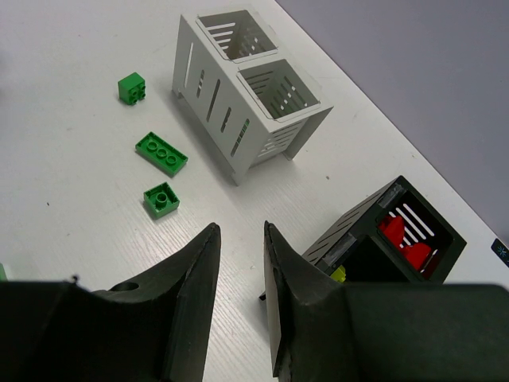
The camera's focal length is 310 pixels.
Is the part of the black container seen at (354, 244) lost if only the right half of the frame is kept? no
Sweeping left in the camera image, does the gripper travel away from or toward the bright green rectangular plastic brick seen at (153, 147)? toward
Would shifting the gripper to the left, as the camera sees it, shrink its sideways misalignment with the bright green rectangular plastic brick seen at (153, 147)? yes
